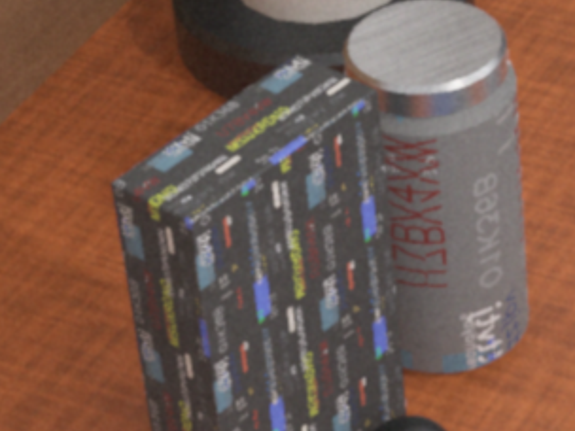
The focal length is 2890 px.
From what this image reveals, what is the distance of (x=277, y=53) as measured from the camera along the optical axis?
4.337 ft

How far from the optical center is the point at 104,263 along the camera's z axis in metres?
1.268

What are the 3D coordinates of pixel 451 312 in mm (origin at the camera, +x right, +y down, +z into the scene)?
(66, 39, 1161)

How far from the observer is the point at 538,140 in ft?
4.297

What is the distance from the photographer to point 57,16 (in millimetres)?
1378

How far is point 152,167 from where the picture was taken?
1030mm

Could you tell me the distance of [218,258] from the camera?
1.022 metres

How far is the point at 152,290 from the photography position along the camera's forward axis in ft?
3.425

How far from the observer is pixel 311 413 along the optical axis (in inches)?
43.37

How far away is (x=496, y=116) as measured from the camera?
1115mm
